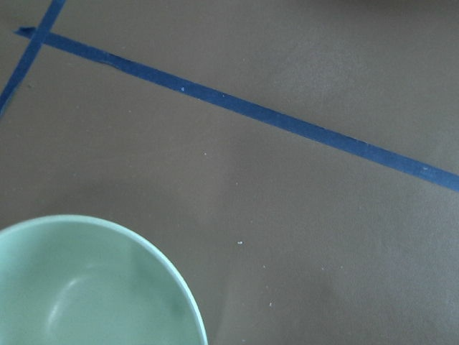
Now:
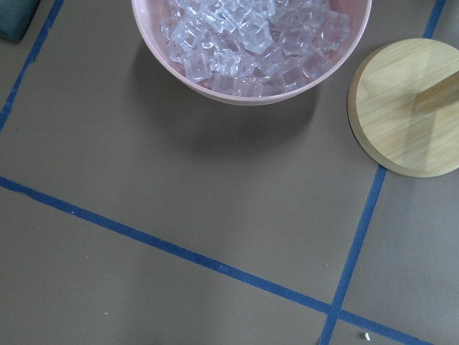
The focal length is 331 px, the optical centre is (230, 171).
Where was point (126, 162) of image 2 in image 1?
[262, 19]
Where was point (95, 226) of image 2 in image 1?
[218, 108]
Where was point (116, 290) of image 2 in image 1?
[254, 205]
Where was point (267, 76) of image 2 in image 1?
out of view
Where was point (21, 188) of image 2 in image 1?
[105, 57]
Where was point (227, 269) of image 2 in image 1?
[435, 174]
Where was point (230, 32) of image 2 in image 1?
out of view
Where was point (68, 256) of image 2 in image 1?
[176, 153]
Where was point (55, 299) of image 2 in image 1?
[156, 220]
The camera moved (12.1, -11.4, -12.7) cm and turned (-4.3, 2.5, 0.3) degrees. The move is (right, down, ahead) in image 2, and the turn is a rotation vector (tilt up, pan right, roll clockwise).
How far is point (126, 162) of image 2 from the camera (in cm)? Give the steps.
Same point in image 1: (262, 19)
Lens distortion: small
Without the rotation = (262, 19) rotated by (4.3, -2.5, -0.3) degrees = (248, -12)
Parallax in y = -12 - 162 = -174 px
Pixels from centre = -12 - 171 = -183 px
Depth = (focal length * move down - pixels from centre * move ahead) / parallax = (331 * (-11.4) - (-183) * (-12.7)) / (-174) = (-3773.4 - 2324.1) / (-174) = -6097.5 / (-174) = 35.0 cm
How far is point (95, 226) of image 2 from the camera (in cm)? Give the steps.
Same point in image 1: (218, 108)
Lens distortion: small
Without the rotation = (218, 108) rotated by (4.3, -2.5, -0.3) degrees = (203, 82)
Parallax in y = 82 - 226 = -144 px
Pixels from centre = 82 - 171 = -89 px
Depth = (focal length * move down - pixels from centre * move ahead) / parallax = (331 * (-11.4) - (-89) * (-12.7)) / (-144) = (-3773.4 - 1130.3) / (-144) = -4903.7 / (-144) = 34.1 cm
